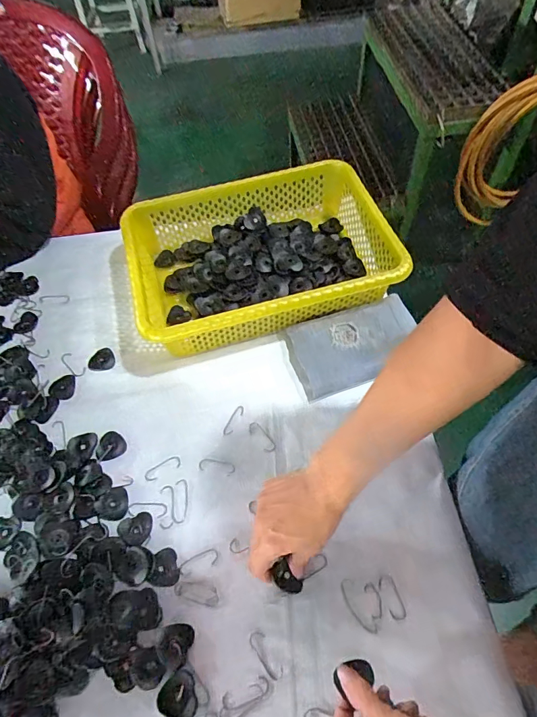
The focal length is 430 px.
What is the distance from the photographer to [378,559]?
445mm

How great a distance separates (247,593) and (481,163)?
1.129 metres

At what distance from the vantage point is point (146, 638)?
0.412m

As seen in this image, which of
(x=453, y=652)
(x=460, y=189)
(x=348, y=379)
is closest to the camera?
(x=453, y=652)

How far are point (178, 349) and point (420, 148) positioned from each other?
0.915m

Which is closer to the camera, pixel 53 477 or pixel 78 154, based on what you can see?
pixel 53 477

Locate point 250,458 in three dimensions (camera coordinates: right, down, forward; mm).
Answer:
(-21, 118, 509)

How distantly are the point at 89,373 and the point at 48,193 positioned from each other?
368 mm

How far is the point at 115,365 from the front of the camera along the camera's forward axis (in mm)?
584

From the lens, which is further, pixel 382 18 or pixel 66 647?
pixel 382 18

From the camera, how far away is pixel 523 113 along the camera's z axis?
3.312 feet

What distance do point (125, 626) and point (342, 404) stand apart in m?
0.330

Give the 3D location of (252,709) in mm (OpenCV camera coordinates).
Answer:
(-14, 315, 387)

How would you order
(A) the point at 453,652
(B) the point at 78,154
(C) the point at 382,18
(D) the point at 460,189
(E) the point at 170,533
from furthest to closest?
(C) the point at 382,18, (D) the point at 460,189, (B) the point at 78,154, (E) the point at 170,533, (A) the point at 453,652

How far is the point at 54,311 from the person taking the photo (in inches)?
25.38

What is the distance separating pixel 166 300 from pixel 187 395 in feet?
0.533

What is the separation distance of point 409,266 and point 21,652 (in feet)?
1.890

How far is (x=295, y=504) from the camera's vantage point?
391 mm

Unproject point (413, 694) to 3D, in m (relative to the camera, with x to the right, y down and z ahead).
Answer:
(0.131, 0.303, 0.388)

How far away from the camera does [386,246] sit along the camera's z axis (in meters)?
0.582

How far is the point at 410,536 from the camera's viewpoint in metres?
0.454

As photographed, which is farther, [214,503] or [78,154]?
[78,154]

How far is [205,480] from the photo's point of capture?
0.498 metres
